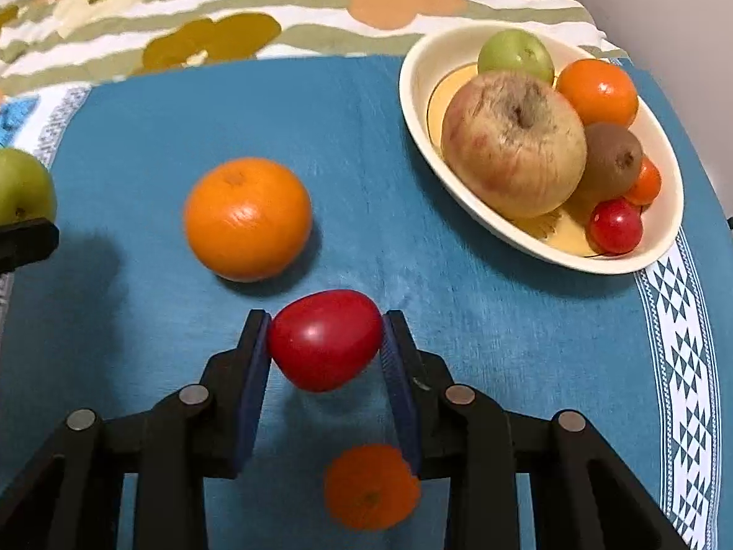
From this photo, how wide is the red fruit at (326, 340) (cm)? 3.4 cm
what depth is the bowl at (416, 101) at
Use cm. 20.2 cm
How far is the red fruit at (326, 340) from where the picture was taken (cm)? 10.0 cm
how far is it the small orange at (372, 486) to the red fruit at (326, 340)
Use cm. 6.4 cm
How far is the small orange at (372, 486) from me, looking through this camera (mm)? 111 mm
